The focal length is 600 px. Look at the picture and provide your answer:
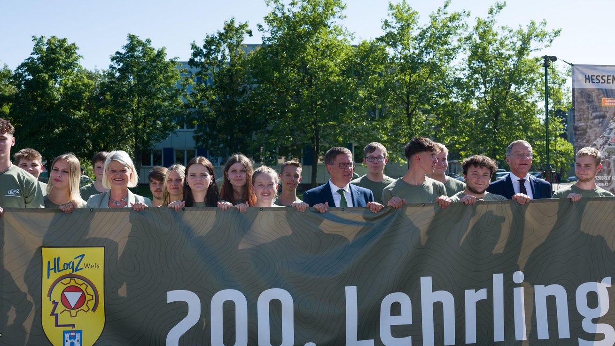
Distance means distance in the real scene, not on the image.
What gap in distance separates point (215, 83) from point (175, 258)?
125 ft

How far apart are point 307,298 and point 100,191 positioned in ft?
12.3

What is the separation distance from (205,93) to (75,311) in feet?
125

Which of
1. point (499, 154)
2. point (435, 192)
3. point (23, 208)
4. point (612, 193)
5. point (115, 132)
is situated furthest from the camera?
point (115, 132)

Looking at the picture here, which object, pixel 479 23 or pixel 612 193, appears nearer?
pixel 612 193

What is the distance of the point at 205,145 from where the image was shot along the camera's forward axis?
135ft

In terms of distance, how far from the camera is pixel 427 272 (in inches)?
176

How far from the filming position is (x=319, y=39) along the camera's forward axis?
36.4m

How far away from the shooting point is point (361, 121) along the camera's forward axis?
117 feet

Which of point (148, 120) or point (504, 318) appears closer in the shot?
point (504, 318)

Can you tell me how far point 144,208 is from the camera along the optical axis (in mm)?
4235

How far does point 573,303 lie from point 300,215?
2.16 meters

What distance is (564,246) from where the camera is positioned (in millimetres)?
4586

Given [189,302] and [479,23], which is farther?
[479,23]

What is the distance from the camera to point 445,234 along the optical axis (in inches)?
178

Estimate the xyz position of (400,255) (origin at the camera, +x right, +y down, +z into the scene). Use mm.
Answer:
(693, 618, 4454)

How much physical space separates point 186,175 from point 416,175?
79.9 inches

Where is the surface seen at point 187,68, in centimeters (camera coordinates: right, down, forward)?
(-1021, -880, 5082)

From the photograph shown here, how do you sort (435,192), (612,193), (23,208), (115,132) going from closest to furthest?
(23,208), (435,192), (612,193), (115,132)

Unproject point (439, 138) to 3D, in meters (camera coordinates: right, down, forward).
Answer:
(7.68, -1.96, 35.43)

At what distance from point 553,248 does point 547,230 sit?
14 centimetres

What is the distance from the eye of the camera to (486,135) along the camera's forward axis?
34.0m

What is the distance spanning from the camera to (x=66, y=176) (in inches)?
190
